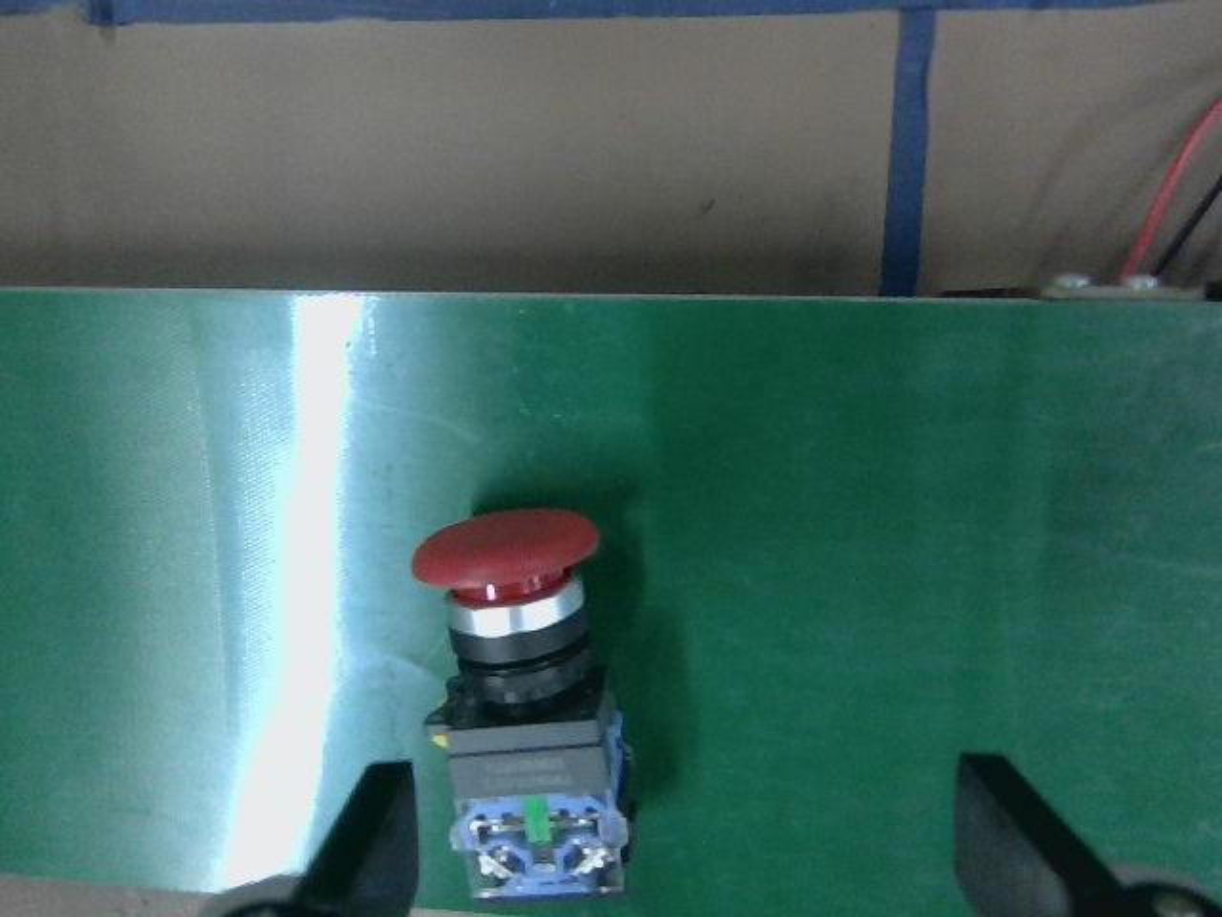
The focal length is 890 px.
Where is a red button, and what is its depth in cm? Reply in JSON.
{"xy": [506, 554], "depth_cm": 16.6}
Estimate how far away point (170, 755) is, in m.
0.216
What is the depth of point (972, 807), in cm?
13.8
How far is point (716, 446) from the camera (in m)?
0.187
